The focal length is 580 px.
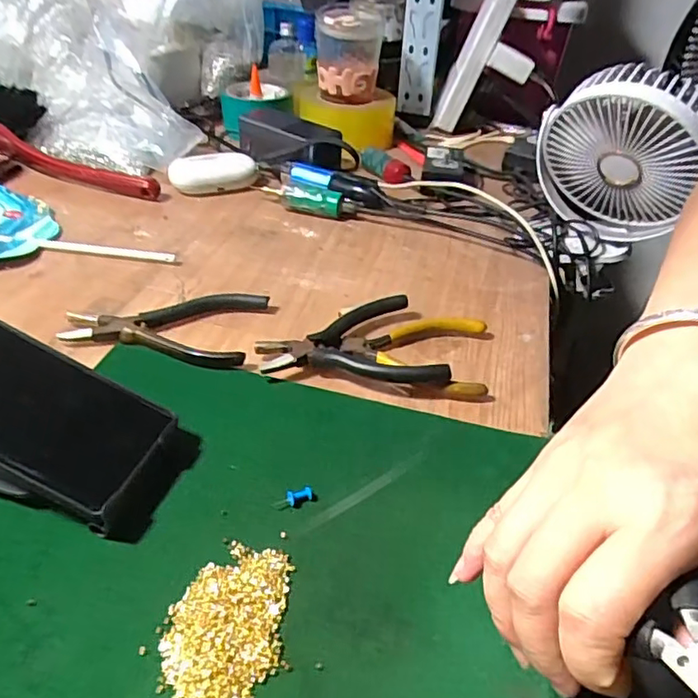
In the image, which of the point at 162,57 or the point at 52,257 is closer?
the point at 52,257

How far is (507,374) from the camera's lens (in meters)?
0.414

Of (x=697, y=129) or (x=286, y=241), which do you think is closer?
(x=697, y=129)

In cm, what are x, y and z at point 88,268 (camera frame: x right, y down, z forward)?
(-22.2, -6.9, 49.1)

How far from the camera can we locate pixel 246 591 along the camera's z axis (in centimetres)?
27.4

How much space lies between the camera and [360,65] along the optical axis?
689mm

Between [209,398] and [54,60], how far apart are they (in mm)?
539

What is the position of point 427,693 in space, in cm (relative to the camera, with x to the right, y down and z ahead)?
(3.4, 14.9, 24.8)

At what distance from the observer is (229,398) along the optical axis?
38.1 centimetres

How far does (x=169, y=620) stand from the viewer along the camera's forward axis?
266 millimetres

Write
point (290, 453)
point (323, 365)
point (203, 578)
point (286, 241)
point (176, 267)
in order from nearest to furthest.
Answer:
point (203, 578) < point (290, 453) < point (323, 365) < point (176, 267) < point (286, 241)

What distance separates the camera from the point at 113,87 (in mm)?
650

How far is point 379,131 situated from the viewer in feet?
2.509

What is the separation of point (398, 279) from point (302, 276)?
0.085 meters

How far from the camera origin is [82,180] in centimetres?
61.5

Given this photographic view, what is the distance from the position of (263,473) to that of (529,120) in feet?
2.370

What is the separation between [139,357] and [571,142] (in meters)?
0.419

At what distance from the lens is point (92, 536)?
298mm

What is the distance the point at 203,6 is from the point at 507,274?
1.912 ft

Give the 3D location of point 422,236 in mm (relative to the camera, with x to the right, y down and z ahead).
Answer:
(73, -112, 570)

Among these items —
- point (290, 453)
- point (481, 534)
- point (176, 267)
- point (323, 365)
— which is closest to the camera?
point (481, 534)

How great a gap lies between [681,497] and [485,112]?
29.42 inches

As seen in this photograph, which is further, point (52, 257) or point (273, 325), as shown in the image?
point (52, 257)
